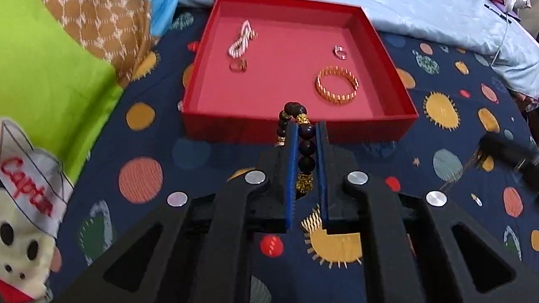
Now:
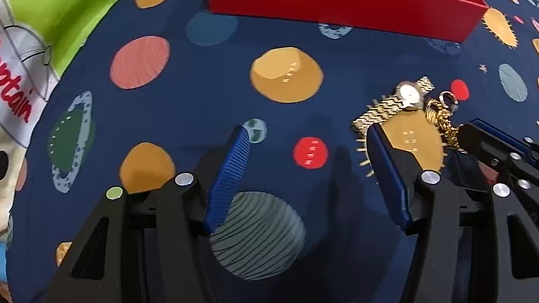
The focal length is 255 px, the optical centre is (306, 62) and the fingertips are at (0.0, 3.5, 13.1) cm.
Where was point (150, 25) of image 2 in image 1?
[142, 146]
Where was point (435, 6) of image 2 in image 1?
[369, 124]
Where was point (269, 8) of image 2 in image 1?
[234, 138]
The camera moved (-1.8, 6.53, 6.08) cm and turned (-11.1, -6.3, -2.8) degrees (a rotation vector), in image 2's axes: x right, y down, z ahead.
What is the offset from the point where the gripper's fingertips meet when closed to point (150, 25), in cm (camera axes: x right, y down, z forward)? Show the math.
In image 1: (142, 146)
Lens distortion: too large to triangulate
Depth ≈ 17.7 cm
Right of the camera ≈ -12.6 cm
Down from the camera ≈ -3.0 cm
Offset = (right, down, depth) - fingertips = (-12.6, -3.0, 17.7) - (0.0, 3.5, 13.1) = (-12.6, -6.5, 4.6) cm
If I closed now, would that point be between the fingertips? no
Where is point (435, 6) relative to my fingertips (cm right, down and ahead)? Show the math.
In image 1: (369, 124)
Lens distortion: too large to triangulate
Depth ≈ 18.5 cm
Right of the camera ≈ 10.5 cm
Down from the camera ≈ -4.5 cm
Offset = (right, down, depth) - fingertips = (10.5, -4.5, 18.5) - (0.0, 3.5, 13.1) = (10.5, -8.0, 5.4) cm
If I closed now, would that point be between the fingertips? no
